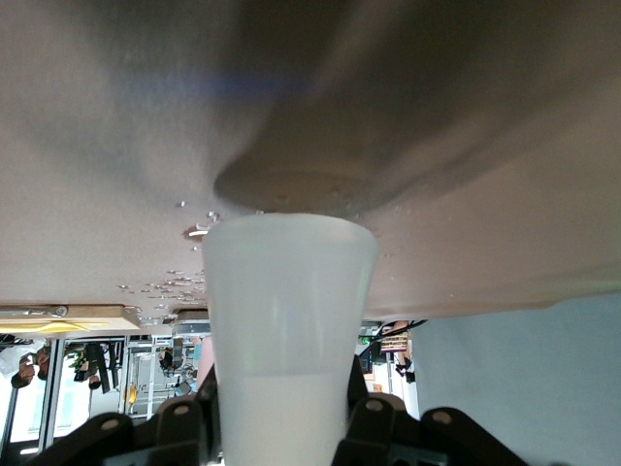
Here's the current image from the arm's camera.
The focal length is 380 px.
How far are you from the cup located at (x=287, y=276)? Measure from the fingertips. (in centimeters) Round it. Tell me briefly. The straight-line distance between the gripper tips and the cup located at (x=287, y=276) is 6 cm.
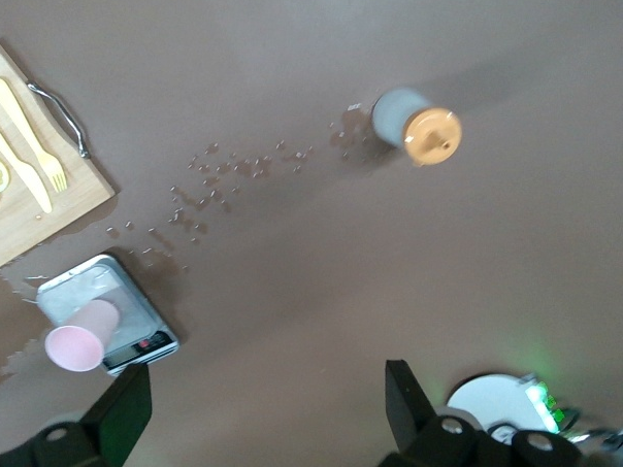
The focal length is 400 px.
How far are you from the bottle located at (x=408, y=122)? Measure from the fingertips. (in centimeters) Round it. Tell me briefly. The straight-line distance between the gripper tips and the bottle located at (x=408, y=122) is 30 cm.
